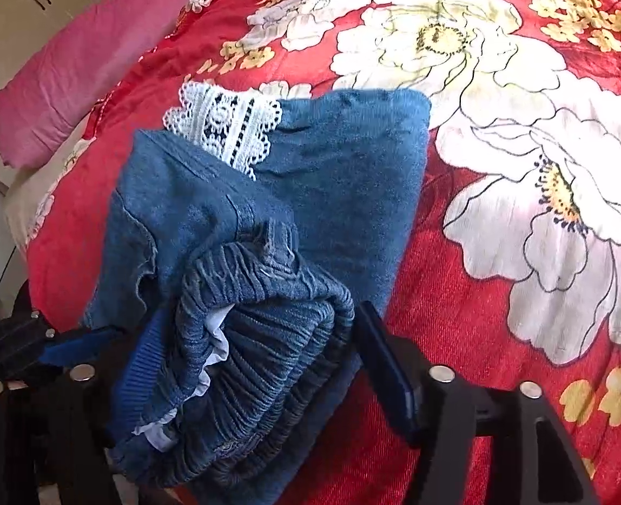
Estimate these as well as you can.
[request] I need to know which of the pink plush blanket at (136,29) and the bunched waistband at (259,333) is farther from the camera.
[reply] the pink plush blanket
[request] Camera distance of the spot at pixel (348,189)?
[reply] 14.2 centimeters
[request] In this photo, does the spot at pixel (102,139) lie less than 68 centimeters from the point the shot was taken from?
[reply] yes
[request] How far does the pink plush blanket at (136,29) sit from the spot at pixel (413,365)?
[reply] 79.9 centimeters
